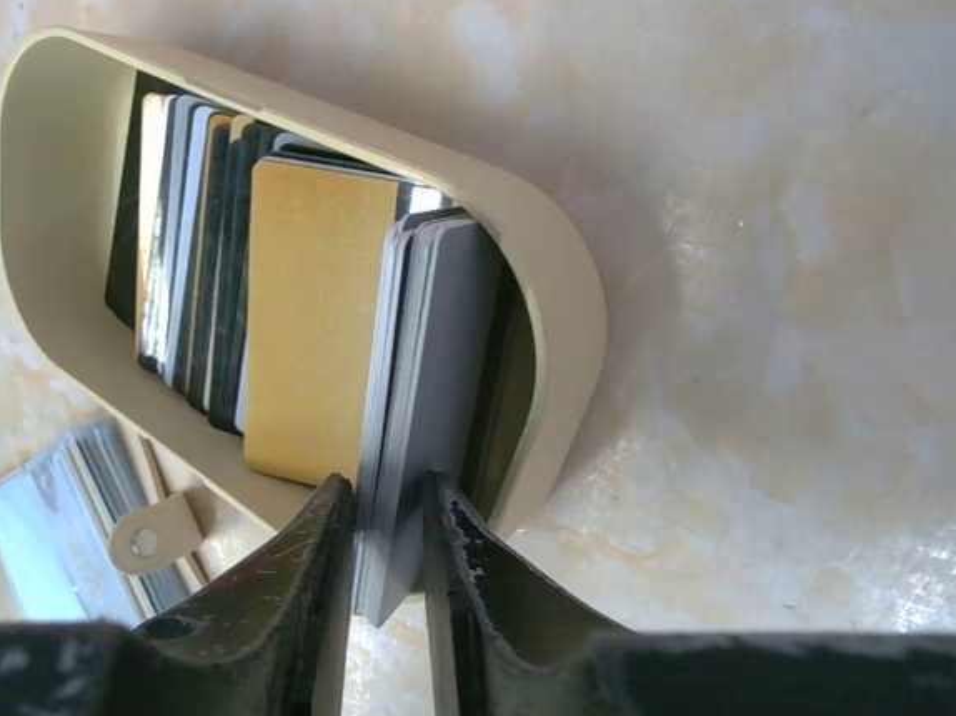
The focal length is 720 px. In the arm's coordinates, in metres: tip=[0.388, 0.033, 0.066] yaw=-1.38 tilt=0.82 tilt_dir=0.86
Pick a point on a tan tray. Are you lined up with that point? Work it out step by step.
Tan tray: at (69, 84)
Where the gripper would land if lowered vertically: (504, 423)
Gap right in the picture ≈ -0.137 m
Gap up in the picture ≈ 0.092 m
Picture right, in the arm's axes = (cos(yaw), sin(yaw)) = (cos(-1.38), sin(-1.38)) = (0.190, -0.982)
Picture up, in the arm's axes = (-sin(yaw), cos(yaw)) = (0.982, 0.190)
Move = gap right × picture right + gap up × picture up = -0.137 × (0.190, -0.982) + 0.092 × (0.982, 0.190) = (0.064, 0.152) m
Target = tip + move = (0.388, 0.033) + (0.064, 0.152) = (0.452, 0.185) m
Length of the move = √(0.064² + 0.152²) = 0.165 m
Lined up (within 0.02 m)? 0.165 ≥ 0.02, so no
